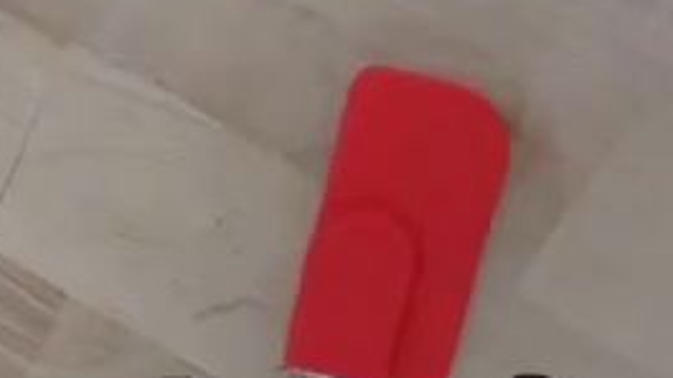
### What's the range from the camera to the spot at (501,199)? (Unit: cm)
15.9cm.

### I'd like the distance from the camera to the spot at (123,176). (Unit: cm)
16.3cm.

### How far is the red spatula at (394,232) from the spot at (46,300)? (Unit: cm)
7.5cm.

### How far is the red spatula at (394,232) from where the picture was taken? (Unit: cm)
15.3cm.

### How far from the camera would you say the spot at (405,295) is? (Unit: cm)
15.5cm.

